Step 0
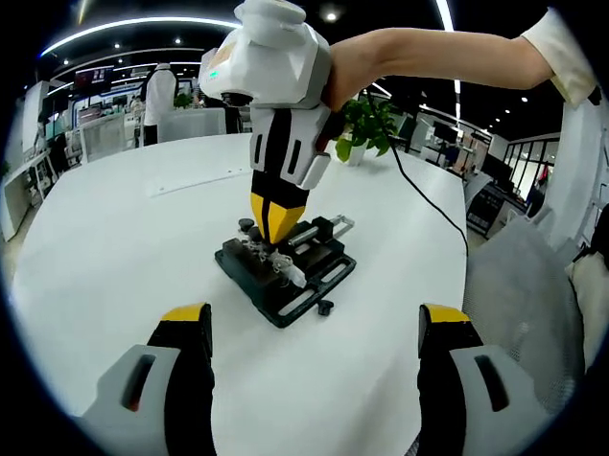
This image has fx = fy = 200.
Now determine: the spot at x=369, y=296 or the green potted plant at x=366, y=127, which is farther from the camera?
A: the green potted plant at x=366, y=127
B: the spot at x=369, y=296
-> A: the green potted plant at x=366, y=127
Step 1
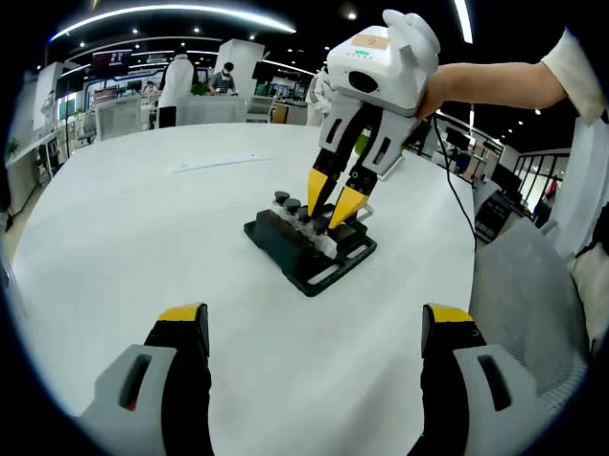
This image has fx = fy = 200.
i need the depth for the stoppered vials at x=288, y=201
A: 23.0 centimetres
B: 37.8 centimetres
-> A: 23.0 centimetres
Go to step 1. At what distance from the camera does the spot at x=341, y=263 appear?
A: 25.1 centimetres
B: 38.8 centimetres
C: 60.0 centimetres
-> A: 25.1 centimetres
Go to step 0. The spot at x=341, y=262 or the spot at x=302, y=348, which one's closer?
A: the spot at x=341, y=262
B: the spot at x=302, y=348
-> B: the spot at x=302, y=348
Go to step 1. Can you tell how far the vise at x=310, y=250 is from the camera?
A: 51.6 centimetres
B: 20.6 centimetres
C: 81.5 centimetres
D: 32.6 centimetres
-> B: 20.6 centimetres
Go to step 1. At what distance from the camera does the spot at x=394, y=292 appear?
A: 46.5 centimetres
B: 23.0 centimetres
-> B: 23.0 centimetres
